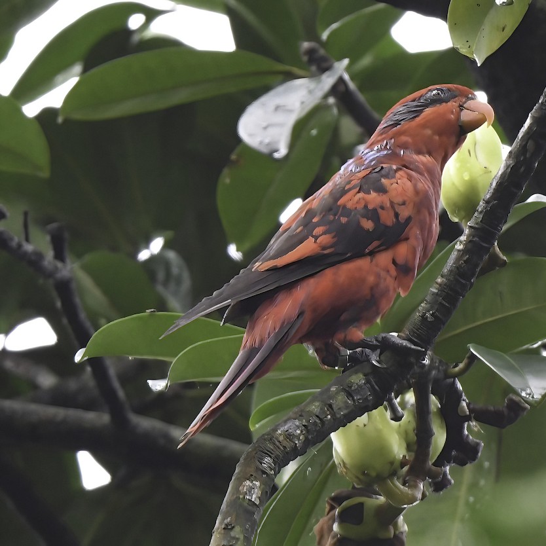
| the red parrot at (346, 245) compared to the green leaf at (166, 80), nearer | the red parrot |
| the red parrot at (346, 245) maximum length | 26.4 centimeters |
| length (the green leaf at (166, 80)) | 16.8 centimeters |
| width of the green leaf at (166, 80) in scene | 4.0 centimeters |
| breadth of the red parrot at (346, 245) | 10.7 centimeters |
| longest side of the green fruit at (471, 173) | 5.6 centimeters |
